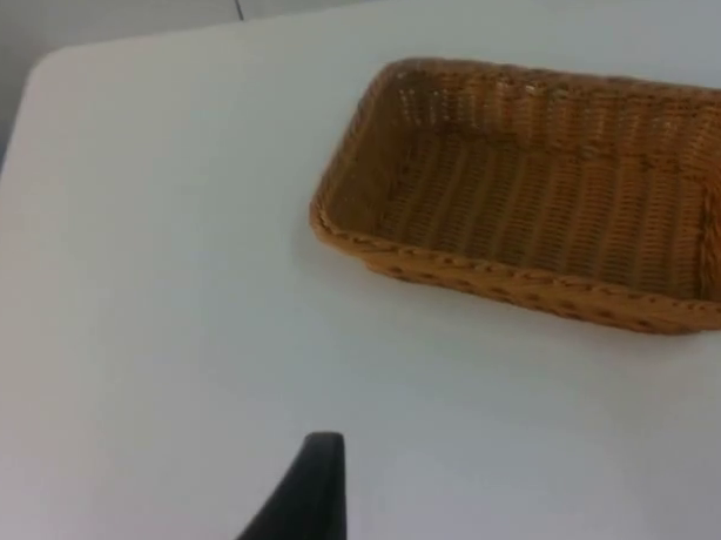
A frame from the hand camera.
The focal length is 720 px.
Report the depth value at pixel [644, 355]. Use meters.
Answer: 0.469 m
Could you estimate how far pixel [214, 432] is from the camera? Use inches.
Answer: 18.4 in
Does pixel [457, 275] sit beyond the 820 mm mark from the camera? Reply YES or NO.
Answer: NO
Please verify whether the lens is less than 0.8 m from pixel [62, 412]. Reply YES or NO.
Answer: YES
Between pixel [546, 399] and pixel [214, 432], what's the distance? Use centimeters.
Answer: 21.5 cm
